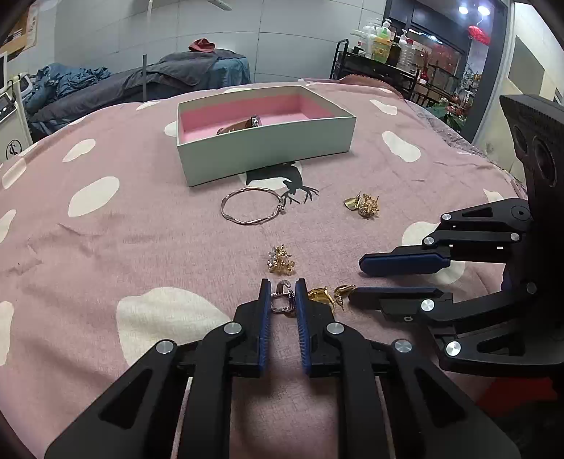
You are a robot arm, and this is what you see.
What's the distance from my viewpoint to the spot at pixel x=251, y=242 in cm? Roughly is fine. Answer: 16 cm.
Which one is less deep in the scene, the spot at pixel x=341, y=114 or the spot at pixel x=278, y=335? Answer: The spot at pixel x=278, y=335.
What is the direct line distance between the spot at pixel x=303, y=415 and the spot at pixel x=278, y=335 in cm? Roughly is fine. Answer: 5 cm.
